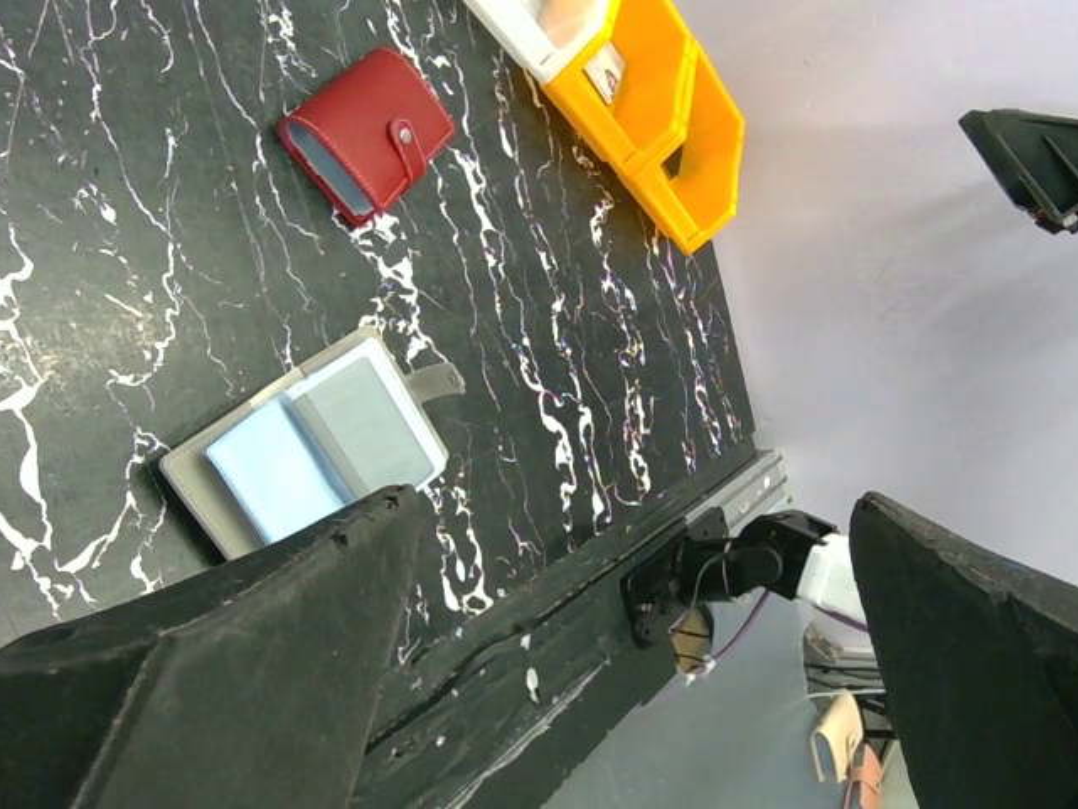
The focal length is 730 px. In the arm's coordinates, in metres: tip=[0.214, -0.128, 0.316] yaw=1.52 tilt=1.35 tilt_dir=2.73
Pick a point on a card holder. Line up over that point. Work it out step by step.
Card holder: pixel (364, 133)
Spot straight below the gripper: (40, 555)
Offset right in the image: about 0.104 m
Offset up in the image: about 0.261 m
Image right, in the arm's axes = (cos(yaw), sin(yaw)) = (cos(1.52), sin(1.52)) = (0.051, 0.999)
Image up, in the arm's axes = (-sin(yaw), cos(yaw)) = (-0.999, 0.051)
Move = offset right * image right + offset up * image up = 0.104 * (0.051, 0.999) + 0.261 * (-0.999, 0.051) = (-0.255, 0.117) m
New position = tip + move = (0.214, -0.128) + (-0.255, 0.117) = (-0.041, -0.011) m
Length of the move = sqrt((-0.255)^2 + 0.117^2) = 0.281 m
Lined up before the move (within 0.02 m)? 0.281 >= 0.02, so no
